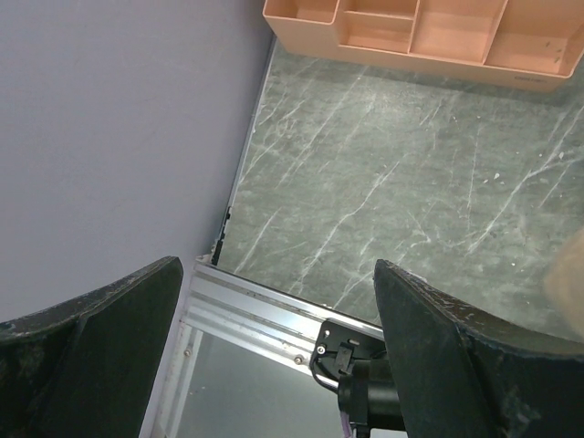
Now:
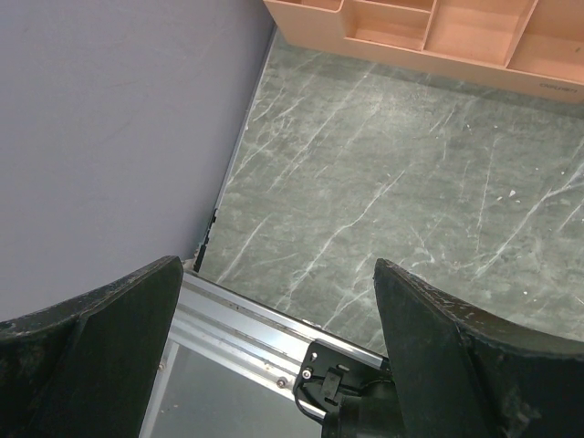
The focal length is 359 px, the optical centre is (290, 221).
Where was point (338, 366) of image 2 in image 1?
[349, 341]
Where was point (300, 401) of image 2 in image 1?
[317, 374]
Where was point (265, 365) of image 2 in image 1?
[283, 345]
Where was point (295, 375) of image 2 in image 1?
[310, 352]
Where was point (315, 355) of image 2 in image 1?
[327, 332]
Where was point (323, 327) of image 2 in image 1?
[333, 307]
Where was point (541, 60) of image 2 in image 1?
[516, 55]
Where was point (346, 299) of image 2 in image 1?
[353, 280]
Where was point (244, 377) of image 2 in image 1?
[264, 357]
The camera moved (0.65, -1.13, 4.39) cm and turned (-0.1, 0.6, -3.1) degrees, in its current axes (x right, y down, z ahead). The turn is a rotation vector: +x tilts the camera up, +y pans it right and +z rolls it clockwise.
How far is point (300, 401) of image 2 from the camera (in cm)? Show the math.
Match in image 1: (317, 374)
Lens distortion: small
Corrected for the turn = (317, 374) rotated by (0.1, -0.6, 3.1) degrees = (305, 374)
Disparity in y = 374 - 401 = -27 px
Pixels from centre = 374 - 221 = 153 px
Depth = (focal length * move down - pixels from centre * move ahead) / disparity = (359 * (-1.13) - 153 * 4.39) / (-27) = (-405.67 - 671.67) / (-27) = -1077.34 / (-27) = 39.9 cm
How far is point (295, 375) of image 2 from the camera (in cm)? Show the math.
Match in image 1: (310, 352)
Lens distortion: small
Corrected for the turn = (310, 352) rotated by (0.1, -0.6, 3.1) degrees = (299, 352)
Disparity in y = 352 - 375 = -23 px
Pixels from centre = 352 - 221 = 131 px
Depth = (focal length * move down - pixels from centre * move ahead) / disparity = (359 * (-1.13) - 131 * 4.39) / (-23) = (-405.67 - 575.09) / (-23) = -980.76 / (-23) = 42.6 cm
